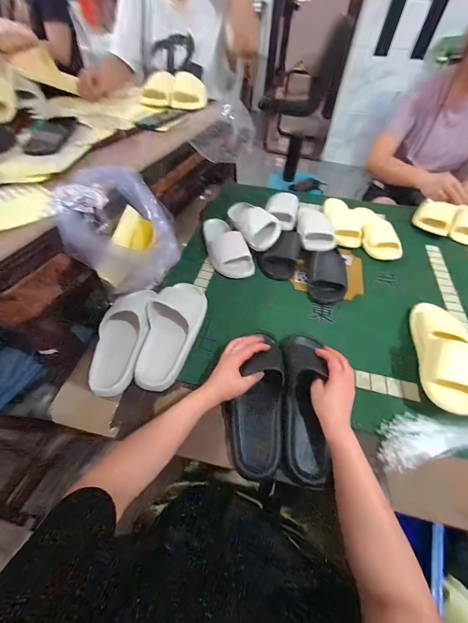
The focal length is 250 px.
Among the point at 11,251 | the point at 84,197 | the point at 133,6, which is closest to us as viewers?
the point at 11,251

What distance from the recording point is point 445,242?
2.720ft

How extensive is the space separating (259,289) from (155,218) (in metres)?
0.314

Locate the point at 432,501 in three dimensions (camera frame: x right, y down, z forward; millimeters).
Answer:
(349, 334, 433)

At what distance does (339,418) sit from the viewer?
0.411 metres

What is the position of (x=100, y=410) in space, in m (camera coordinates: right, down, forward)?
(-0.296, 0.220, 0.544)

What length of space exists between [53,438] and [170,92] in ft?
3.902

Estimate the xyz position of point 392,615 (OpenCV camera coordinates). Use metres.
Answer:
(0.186, 0.357, 0.288)

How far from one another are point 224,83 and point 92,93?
1.993 ft

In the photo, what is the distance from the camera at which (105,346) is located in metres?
0.517

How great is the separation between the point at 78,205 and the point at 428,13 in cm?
274.3

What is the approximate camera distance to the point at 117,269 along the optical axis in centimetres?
54.1

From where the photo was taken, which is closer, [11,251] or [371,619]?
[371,619]

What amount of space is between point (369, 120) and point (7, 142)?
249.9 cm

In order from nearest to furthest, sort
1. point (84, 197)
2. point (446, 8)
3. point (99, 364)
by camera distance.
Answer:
1. point (84, 197)
2. point (99, 364)
3. point (446, 8)

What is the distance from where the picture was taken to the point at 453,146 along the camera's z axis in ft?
3.258

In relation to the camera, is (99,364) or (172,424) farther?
(99,364)

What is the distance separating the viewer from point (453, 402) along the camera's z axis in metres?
0.449

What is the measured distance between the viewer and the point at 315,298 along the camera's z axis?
0.655m

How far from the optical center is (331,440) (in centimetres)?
40.0

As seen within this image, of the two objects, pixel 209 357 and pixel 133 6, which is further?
pixel 133 6

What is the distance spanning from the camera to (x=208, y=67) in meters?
1.079

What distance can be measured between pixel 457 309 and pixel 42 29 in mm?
2171
